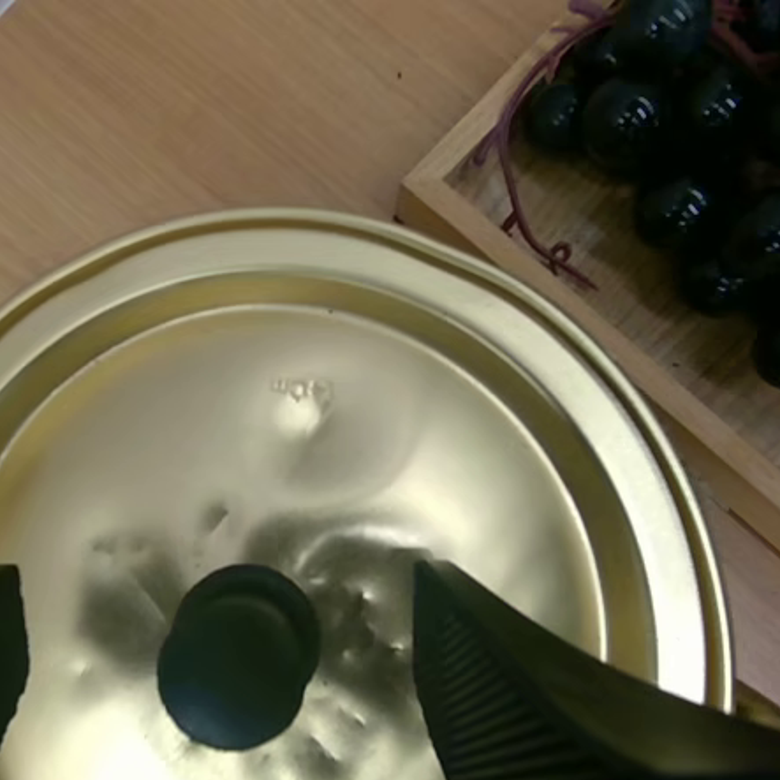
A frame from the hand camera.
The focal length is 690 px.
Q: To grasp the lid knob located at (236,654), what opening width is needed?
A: 2.4 centimeters.
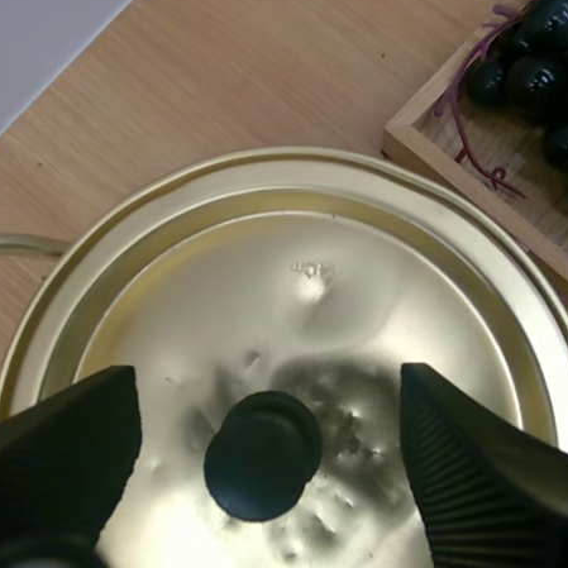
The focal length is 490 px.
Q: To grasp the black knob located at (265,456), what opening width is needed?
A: 2.3 centimeters.
